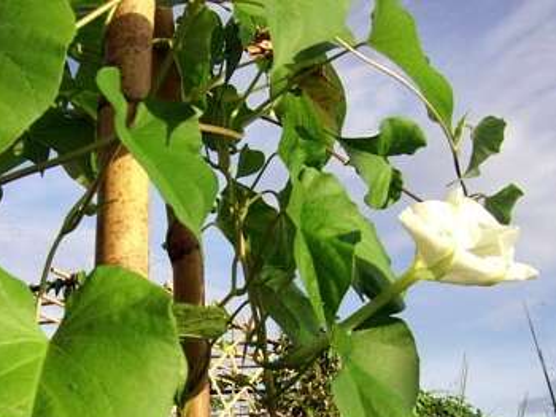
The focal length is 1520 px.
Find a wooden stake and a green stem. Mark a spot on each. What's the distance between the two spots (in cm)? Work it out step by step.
Wooden stake: pixel (186, 282), depth ~ 107.5 cm
Green stem: pixel (421, 97), depth ~ 105.1 cm
Gap across the image ~ 20.7 cm
Depth gap = 107.5 - 105.1 = 2.4 cm
Total distance = sqrt(gap across the image**2 + depth gap**2) = sqrt(20.7**2 + 2.4**2) = 20.8 cm
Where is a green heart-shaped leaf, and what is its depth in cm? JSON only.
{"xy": [378, 392], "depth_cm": 95.9}
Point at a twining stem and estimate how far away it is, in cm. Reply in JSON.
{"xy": [258, 330], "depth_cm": 107.1}
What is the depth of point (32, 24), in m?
0.815
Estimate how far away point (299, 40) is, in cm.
83.9
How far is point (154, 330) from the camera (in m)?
0.814
